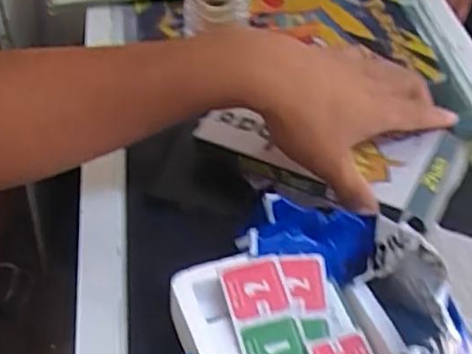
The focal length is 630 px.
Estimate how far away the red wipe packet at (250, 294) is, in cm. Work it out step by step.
Endpoints: (225, 298), (281, 282)
Physical size ≈ 3.6 cm
Size in pixels = √((281 − 225)² + (298 − 282)²) = 58 px
Distance from the camera = focal length × physical size ÷ size in pixels = 630 × 3.6 ÷ 58 = 39.1 cm
